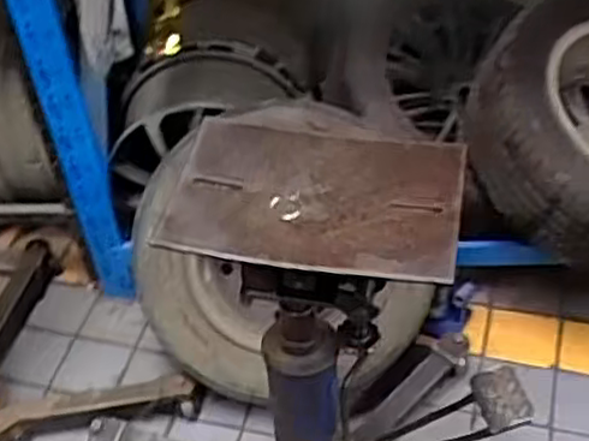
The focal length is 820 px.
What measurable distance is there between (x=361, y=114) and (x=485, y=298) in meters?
0.535

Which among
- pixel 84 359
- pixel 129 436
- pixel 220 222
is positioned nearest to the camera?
pixel 220 222

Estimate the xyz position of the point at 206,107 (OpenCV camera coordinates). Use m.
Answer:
(-0.188, -0.232, 1.764)

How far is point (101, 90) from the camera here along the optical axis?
1.616m

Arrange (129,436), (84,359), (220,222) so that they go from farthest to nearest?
1. (84,359)
2. (129,436)
3. (220,222)

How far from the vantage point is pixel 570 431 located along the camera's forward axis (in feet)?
5.377

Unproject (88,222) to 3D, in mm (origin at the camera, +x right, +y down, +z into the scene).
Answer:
(-464, 8, 1839)

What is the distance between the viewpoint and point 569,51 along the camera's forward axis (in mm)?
1736

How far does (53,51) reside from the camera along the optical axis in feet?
4.982

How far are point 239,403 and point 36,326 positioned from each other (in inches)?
22.74

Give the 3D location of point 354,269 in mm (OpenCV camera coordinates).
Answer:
(66, 57, 926)

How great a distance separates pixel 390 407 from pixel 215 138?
830mm

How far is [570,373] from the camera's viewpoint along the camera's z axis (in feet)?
5.711

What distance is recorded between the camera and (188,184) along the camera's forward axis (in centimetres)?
103.6

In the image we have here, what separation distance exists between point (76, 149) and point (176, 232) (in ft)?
2.666

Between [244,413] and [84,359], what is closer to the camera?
[244,413]

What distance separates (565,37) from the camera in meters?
1.718

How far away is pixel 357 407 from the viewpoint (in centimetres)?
168.5

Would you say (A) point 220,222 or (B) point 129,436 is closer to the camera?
(A) point 220,222

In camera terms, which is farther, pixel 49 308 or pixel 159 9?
pixel 49 308

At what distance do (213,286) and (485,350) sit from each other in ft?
2.017

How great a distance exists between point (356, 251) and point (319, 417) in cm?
51.7

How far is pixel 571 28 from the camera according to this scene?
5.595 feet
